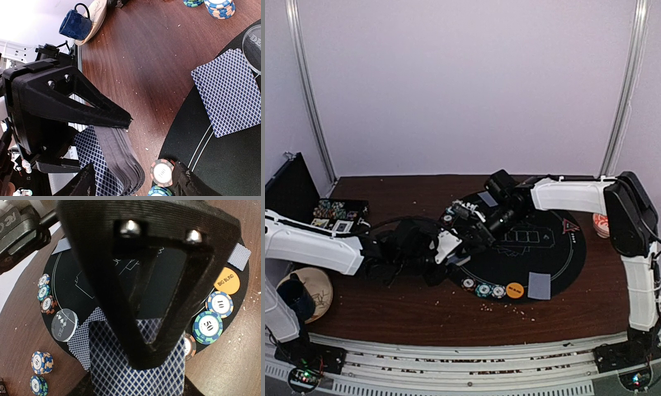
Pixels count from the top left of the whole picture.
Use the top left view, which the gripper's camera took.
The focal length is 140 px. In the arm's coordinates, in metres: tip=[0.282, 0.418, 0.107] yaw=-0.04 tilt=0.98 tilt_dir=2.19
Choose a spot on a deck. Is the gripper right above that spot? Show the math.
Deck: pixel (122, 159)
Where the gripper would land: (134, 171)
Offset right in the picture ~ 0.014 m, after correcting for the viewing angle (in raw pixels, the point is left of the landing spot)
Offset up in the picture ~ 0.013 m
Picture right, in the arm's axes = (cos(yaw), sin(yaw)) = (cos(-0.04), sin(-0.04)) = (0.999, -0.040)
Picture up, in the arm's axes = (-sin(yaw), cos(yaw)) = (0.040, 0.999)
Move = offset right * picture right + offset up * picture up = 0.014 * (0.999, -0.040) + 0.013 * (0.040, 0.999) = (0.015, 0.012) m
Goal = tip + move = (0.282, 0.418) + (0.015, 0.012) = (0.297, 0.430) m
Length of the move = sqrt(0.015**2 + 0.012**2) = 0.019 m
Lined up (within 0.02 m)? 0.019 < 0.02, so yes
